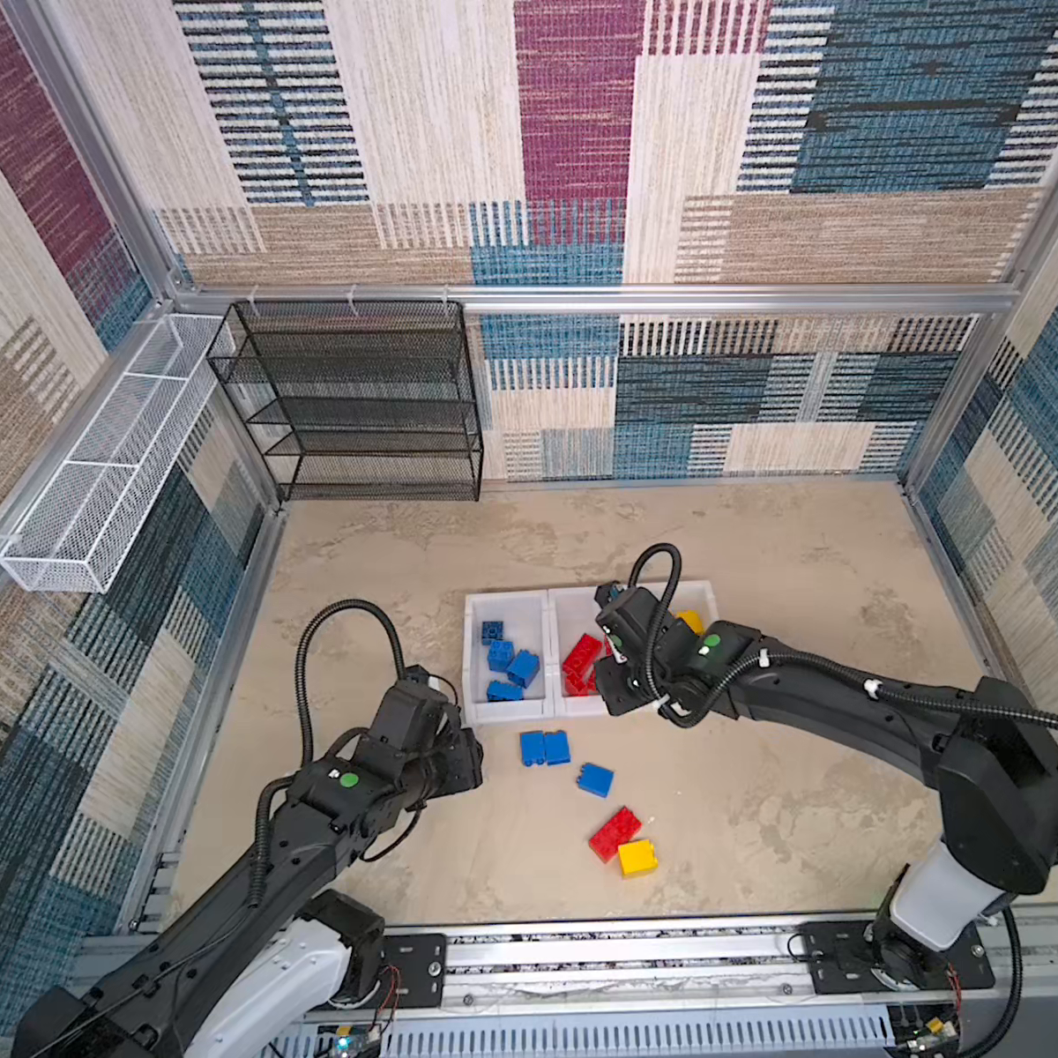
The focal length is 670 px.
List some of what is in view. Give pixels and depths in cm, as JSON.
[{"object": "black wire shelf rack", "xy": [344, 399], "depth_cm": 111.4}, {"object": "white wire mesh basket", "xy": [92, 510], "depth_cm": 73.8}, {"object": "yellow lego", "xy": [638, 856], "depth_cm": 80.6}, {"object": "blue lego pair back", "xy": [546, 749], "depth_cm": 89.7}]
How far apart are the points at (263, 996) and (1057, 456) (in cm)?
109.1
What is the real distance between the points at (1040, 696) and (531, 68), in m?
1.054
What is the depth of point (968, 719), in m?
0.491
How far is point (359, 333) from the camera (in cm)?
102.3
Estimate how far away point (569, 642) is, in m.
0.992
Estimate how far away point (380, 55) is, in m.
0.737
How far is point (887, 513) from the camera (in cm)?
119.1
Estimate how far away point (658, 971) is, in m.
0.759
